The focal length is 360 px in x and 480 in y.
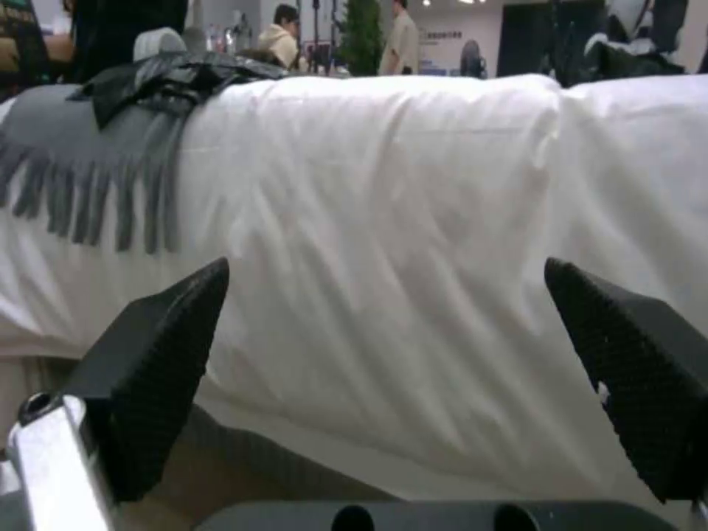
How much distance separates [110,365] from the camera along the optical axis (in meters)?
0.074

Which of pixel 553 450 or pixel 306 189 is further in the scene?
pixel 306 189

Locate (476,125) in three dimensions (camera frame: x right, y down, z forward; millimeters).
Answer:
(102, -89, 300)

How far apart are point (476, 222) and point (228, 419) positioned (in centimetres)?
36.8

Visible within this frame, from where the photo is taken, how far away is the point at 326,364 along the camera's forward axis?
0.375 metres

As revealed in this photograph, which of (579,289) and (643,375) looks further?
(579,289)

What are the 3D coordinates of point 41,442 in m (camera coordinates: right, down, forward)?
(-0.054, 0.023, 0.061)

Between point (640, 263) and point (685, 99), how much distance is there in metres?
0.091

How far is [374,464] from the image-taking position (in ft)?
1.272

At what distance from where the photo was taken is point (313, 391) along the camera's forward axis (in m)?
0.390

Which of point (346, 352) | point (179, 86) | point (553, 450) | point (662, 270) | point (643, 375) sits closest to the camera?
point (643, 375)

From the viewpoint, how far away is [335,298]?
0.359m

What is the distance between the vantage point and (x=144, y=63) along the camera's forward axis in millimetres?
491

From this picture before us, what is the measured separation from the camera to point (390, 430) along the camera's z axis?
0.360 meters

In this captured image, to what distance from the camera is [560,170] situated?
0.273 m

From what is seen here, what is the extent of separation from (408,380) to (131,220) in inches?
15.50

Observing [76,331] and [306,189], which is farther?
[76,331]

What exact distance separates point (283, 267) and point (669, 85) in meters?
0.343

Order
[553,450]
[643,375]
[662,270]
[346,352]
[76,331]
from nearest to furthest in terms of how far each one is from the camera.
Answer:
[643,375] → [662,270] → [553,450] → [346,352] → [76,331]

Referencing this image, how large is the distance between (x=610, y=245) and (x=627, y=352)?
0.216 metres

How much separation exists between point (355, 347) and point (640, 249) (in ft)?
0.782

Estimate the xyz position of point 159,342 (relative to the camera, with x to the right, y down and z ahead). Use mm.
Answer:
(-45, 13, 81)

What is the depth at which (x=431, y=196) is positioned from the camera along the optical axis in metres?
0.318
